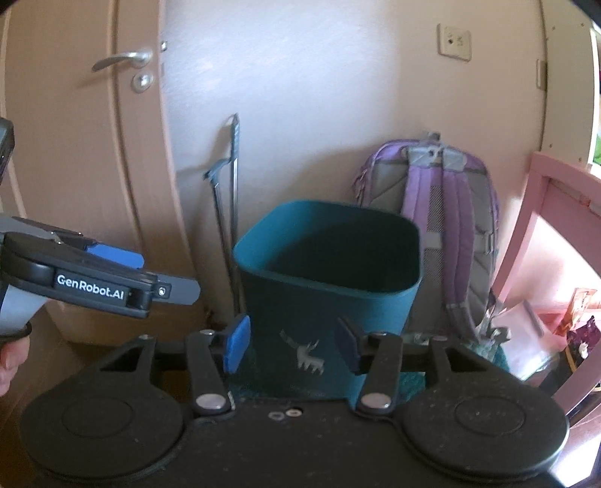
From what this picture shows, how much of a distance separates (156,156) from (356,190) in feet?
1.609

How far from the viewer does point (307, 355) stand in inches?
13.05

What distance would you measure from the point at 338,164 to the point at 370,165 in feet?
0.354

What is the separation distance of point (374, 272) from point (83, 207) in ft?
2.666

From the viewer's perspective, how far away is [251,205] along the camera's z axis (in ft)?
2.470

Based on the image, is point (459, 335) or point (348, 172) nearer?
point (459, 335)

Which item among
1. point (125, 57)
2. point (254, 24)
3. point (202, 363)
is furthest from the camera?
point (254, 24)

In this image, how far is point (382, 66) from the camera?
1.666 ft

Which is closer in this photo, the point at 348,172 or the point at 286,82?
the point at 286,82

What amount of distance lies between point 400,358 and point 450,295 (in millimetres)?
526

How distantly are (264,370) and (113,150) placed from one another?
2.118 feet

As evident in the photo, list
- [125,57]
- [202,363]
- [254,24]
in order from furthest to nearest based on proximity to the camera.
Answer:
[254,24]
[125,57]
[202,363]

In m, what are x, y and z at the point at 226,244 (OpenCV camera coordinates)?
(-0.191, -0.031, 0.743)

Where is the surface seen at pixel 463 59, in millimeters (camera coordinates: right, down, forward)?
(392, -460, 446)

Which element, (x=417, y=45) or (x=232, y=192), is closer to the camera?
(x=417, y=45)

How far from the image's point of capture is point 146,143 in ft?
1.894

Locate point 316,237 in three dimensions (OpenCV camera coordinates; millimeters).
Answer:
(35, -32, 491)

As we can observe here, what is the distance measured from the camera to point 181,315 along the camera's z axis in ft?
2.890

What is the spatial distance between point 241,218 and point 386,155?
429mm

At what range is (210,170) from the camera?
61.7 cm

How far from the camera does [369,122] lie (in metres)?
0.586

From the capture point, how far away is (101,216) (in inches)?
26.47

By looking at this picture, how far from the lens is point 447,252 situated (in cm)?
51.6
